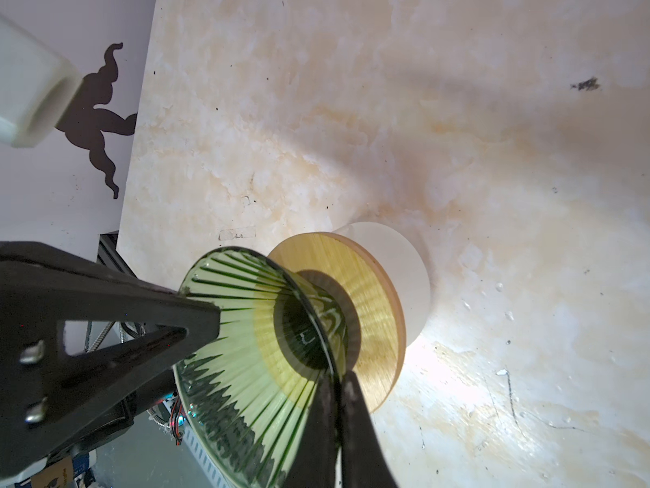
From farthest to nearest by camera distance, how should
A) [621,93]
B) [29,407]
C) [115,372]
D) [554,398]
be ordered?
[554,398] → [621,93] → [115,372] → [29,407]

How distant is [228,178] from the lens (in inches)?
13.35

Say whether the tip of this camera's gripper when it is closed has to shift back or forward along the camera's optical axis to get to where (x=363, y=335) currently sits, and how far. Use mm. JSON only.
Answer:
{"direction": "forward", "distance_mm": 42}

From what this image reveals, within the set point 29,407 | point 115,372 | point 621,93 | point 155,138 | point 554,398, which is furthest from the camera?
point 155,138

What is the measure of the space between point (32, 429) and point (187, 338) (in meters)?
0.052

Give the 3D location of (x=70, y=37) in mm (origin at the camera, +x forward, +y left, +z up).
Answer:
(406, 372, 286)

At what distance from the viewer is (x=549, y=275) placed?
0.561 feet

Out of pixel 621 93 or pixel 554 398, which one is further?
pixel 554 398

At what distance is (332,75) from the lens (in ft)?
0.811

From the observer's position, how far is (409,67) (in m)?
0.209

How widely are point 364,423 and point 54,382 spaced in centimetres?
12.0

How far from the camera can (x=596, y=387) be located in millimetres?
164

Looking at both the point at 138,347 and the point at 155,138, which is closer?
the point at 138,347

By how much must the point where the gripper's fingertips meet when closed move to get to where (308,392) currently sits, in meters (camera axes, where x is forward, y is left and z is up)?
(0.052, 0.012, -0.027)

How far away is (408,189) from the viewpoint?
8.55 inches

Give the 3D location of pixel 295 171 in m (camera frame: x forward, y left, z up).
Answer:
(0.281, 0.030, 0.070)

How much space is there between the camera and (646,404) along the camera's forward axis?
152mm

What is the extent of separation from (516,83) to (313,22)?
0.620 feet

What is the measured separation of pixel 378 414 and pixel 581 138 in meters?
0.248

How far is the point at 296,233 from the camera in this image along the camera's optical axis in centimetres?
28.6

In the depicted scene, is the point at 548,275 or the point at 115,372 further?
the point at 548,275

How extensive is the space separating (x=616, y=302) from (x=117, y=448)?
80.0 cm

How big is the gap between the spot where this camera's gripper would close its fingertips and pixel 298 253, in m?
0.075

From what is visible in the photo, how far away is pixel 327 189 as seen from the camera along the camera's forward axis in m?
0.260

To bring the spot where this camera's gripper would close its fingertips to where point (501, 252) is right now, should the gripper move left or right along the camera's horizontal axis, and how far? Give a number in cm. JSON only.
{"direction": "right", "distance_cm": 12.0}

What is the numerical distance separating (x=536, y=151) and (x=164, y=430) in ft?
1.946

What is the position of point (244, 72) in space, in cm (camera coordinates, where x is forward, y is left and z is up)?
(30.9, 9.1, 18.4)
